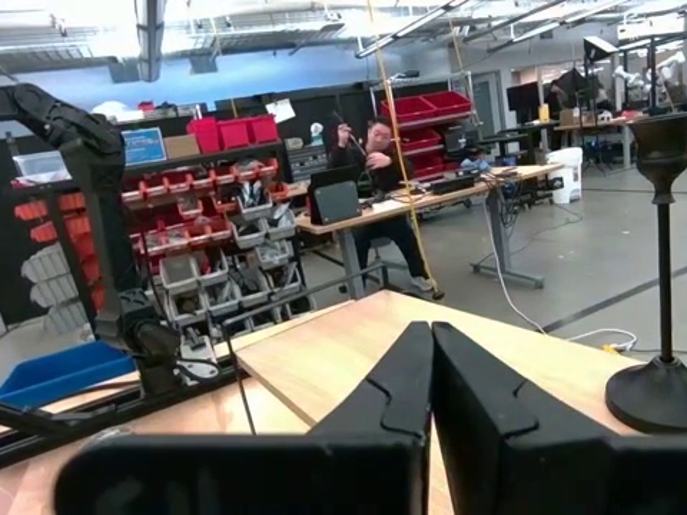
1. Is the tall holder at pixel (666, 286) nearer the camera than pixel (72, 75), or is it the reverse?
The nearer one is the tall holder at pixel (666, 286).
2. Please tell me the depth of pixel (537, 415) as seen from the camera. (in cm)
It's 6.0 cm away.
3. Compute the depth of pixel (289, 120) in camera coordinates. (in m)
Pixel (289, 120) sits about 5.230 m away.
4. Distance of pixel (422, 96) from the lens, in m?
Roughly 5.367 m.
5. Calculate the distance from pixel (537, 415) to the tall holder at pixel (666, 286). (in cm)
Around 25.3 cm.
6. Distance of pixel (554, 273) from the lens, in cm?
Estimated at 316.7 cm.
